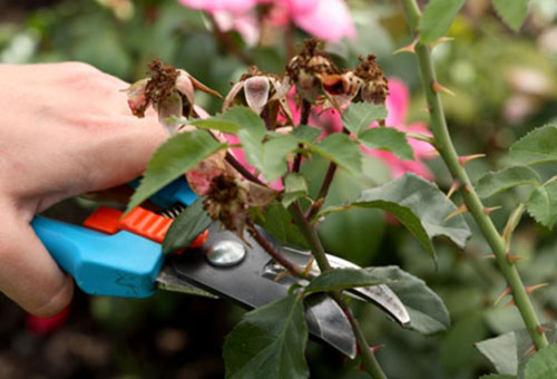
**Question:** Looking at this photo, what's the depth of the red lever near (135, 224)?
**Answer:** ~46.5 centimetres

**Question:** Depth estimate for the blue shear handle near (103, 259), please.
**Answer:** ~45.3 centimetres

**Question:** i need the depth for the green leaf near (416, 210)
**Answer:** ~41.6 centimetres

